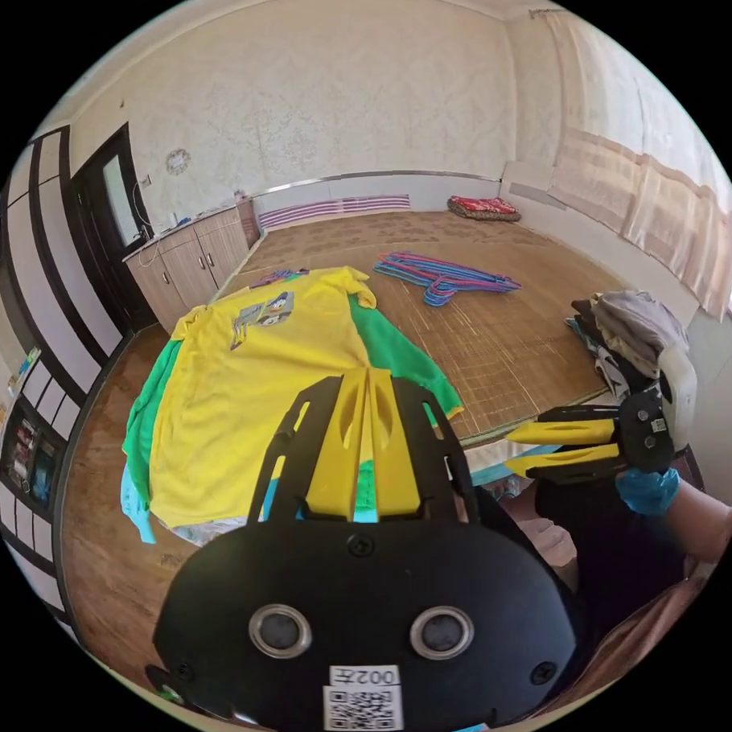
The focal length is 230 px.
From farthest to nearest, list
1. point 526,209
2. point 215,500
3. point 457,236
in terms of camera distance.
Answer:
point 526,209, point 457,236, point 215,500

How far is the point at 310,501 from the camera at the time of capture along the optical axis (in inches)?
2.43

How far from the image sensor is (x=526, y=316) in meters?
0.597

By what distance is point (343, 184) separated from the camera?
5.424 ft

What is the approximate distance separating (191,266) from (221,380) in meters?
1.779

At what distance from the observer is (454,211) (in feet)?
5.826

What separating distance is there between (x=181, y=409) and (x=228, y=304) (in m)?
0.405

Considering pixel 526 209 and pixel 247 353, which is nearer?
pixel 247 353

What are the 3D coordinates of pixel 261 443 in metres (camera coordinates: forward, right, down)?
(0.352, -0.179, 0.132)

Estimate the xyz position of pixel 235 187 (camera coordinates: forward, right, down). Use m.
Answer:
(1.451, -1.178, -1.598)

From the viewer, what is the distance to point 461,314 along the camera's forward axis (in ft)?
2.018

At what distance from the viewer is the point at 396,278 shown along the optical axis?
0.802 m

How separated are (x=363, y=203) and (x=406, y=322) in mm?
1799

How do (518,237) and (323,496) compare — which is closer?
(323,496)

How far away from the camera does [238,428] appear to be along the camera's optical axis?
0.363 m

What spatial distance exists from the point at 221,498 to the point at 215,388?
22.9 cm

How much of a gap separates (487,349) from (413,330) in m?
0.194

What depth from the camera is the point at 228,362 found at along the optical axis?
0.472m

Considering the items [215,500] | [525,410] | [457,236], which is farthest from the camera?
[457,236]

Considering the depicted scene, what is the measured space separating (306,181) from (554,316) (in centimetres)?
211.4

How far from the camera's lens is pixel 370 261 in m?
0.956

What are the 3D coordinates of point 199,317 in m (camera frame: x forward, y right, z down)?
(0.626, -0.551, -0.161)

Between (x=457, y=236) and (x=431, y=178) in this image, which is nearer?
(x=457, y=236)
